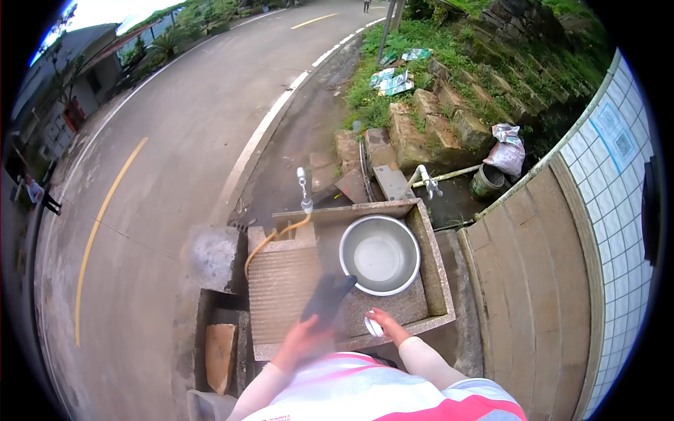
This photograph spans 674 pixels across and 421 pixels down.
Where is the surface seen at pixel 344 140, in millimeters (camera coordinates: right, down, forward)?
(178, -807, 2398)

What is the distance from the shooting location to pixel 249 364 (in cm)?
58.8

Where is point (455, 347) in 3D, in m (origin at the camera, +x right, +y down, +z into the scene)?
(0.933, 1.005, 1.147)

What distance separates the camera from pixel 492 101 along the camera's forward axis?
1649 mm

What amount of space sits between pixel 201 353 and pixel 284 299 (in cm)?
40.9

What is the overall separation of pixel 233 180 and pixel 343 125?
1.514 metres

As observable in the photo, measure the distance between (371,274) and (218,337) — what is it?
28.18 inches

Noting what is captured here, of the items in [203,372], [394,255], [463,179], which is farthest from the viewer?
[463,179]

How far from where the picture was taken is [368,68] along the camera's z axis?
118.49 inches

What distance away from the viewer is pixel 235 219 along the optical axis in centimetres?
218.1

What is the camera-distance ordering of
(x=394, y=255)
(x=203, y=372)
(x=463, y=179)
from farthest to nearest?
(x=463, y=179) > (x=394, y=255) > (x=203, y=372)

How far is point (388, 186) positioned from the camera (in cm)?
194.8

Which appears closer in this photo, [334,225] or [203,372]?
[203,372]

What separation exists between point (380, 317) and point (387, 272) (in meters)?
0.385

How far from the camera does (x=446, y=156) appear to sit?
6.177 feet

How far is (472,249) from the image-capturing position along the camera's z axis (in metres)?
1.390

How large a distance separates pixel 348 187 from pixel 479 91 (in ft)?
6.418

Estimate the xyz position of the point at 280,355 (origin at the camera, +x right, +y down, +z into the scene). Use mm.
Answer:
(-113, 339, 414)

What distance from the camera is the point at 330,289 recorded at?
953 millimetres

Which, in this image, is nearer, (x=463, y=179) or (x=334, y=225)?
(x=334, y=225)

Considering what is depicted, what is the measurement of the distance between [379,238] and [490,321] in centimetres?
114.7

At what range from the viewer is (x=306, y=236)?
3.026 ft

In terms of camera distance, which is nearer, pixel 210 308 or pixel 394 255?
pixel 210 308
